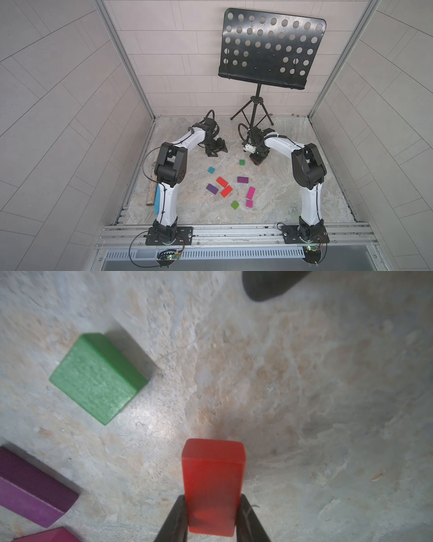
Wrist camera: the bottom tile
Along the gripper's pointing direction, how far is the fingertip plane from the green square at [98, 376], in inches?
0.4 inches

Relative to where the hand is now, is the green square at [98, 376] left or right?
left

